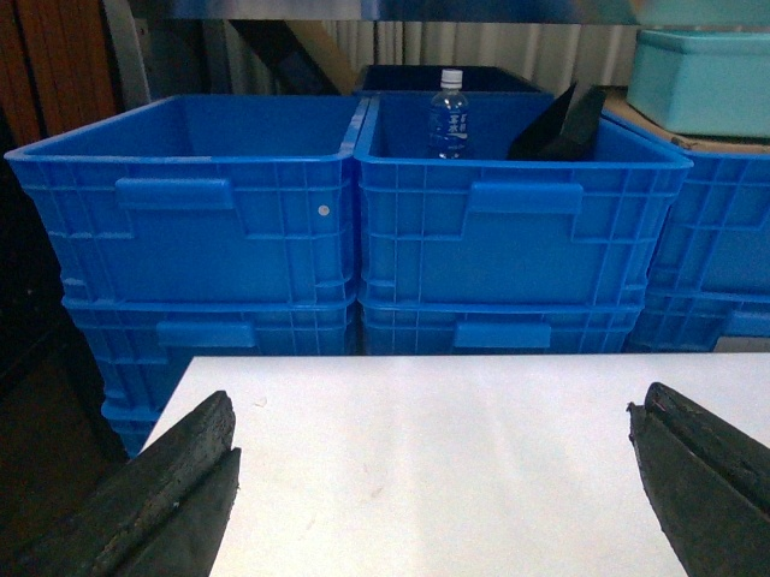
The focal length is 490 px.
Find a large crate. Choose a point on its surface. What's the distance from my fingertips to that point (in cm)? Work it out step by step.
Where the fingertips would meet: pixel (437, 409), depth: about 10.0 cm
Large crate: pixel (183, 198), depth: about 43.9 cm
Forward = object depth - fingertip depth = 43.9 - 10.0 = 33.9 cm
Right of the fingertips: about -20.0 cm
Down from the fingertips: about -11.4 cm
Distance = sqrt(forward^2 + right^2 + down^2) = sqrt(33.9^2 + (-20.0)^2 + (-11.4)^2) = 41.0 cm
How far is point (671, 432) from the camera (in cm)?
8.7
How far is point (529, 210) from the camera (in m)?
0.451
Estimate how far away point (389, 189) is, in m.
0.451
